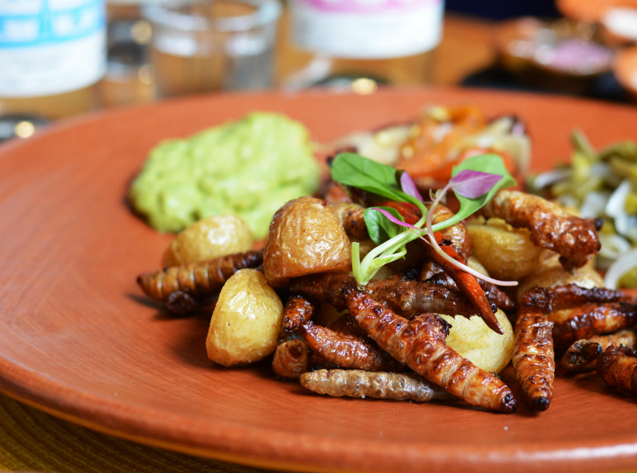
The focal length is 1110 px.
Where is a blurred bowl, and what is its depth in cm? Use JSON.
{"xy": [553, 53], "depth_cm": 63.2}
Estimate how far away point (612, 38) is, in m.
0.680
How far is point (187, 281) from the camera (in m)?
0.331
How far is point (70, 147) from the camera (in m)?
0.443
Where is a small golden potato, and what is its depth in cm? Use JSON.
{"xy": [244, 320], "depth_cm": 29.8}
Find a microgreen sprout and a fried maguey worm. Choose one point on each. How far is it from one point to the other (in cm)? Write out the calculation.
Microgreen sprout: pixel (405, 190), depth ~ 32.0 cm
Fried maguey worm: pixel (386, 293), depth ~ 29.8 cm
Gap across the image ~ 2.9 cm
Depth gap = 32.0 - 29.8 = 2.2 cm
Distance = sqrt(gap across the image**2 + depth gap**2) = sqrt(2.9**2 + 2.2**2) = 3.6 cm
